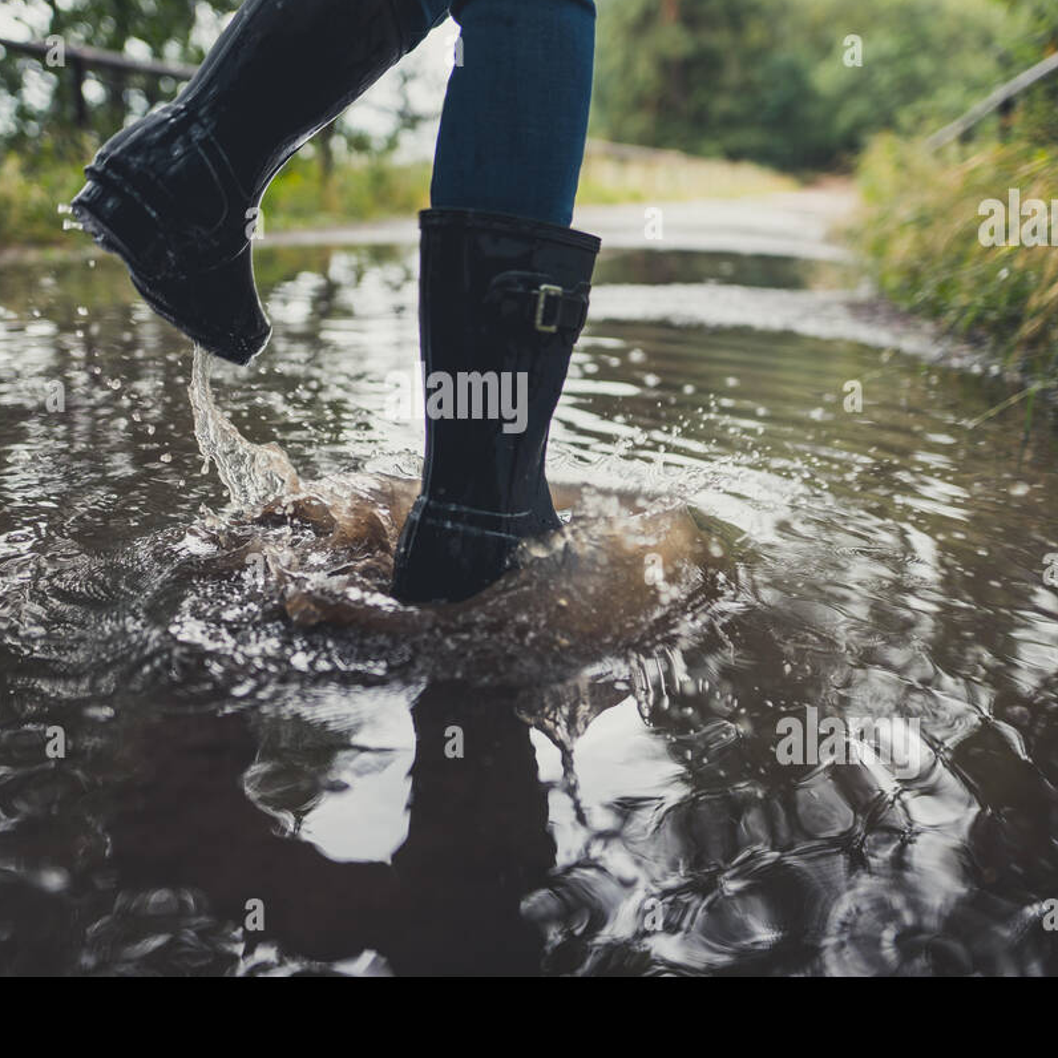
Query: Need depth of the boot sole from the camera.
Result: 99.2 cm
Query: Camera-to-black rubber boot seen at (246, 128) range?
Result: 97.1 cm
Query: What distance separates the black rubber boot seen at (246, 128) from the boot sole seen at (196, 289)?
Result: 13.6 cm
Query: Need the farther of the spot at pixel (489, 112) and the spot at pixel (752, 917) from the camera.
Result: the spot at pixel (489, 112)
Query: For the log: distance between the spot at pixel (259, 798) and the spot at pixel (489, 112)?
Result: 51.0 cm
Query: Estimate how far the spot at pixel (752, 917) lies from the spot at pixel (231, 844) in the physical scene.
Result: 29.5 cm
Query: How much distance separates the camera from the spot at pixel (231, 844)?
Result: 69.3 cm
